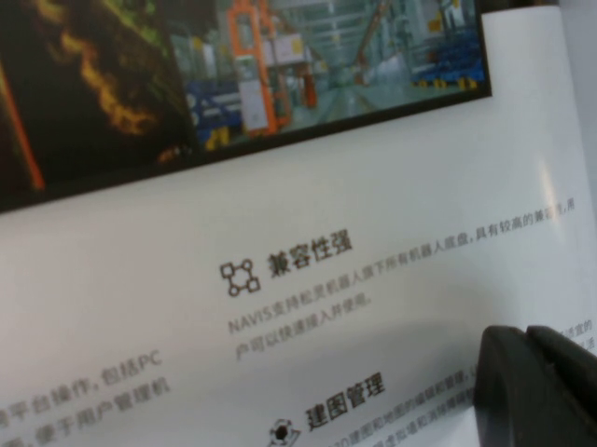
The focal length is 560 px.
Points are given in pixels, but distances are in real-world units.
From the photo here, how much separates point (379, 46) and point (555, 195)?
0.056 meters

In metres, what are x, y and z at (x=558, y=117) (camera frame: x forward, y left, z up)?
(0.131, -0.061, 0.026)

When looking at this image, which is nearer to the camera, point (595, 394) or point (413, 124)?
point (595, 394)

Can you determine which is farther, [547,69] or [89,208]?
[547,69]

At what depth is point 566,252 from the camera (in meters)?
0.132

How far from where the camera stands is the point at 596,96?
0.138 m

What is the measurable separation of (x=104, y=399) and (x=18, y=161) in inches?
1.56

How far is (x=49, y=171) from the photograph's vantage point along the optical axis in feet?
0.287

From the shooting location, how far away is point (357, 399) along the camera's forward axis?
10.8 cm

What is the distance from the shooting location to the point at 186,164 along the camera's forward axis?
0.094 metres

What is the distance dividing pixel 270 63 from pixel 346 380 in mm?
60

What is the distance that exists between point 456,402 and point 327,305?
36 mm

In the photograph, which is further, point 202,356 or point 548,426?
point 202,356

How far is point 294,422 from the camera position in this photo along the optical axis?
10.3 cm

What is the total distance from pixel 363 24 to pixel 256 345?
2.48 inches

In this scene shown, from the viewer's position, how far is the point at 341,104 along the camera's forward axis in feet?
0.346

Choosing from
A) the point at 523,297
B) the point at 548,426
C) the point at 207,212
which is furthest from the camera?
the point at 523,297

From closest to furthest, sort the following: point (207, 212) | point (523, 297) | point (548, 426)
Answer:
point (548, 426), point (207, 212), point (523, 297)

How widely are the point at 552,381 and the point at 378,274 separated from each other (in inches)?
1.39

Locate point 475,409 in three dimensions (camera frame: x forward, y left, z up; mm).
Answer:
(115, -36, -36)

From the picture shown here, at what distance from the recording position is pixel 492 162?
122 millimetres

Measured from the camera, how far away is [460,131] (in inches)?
4.64

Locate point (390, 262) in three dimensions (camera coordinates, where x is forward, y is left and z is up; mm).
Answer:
(111, -19, -6)
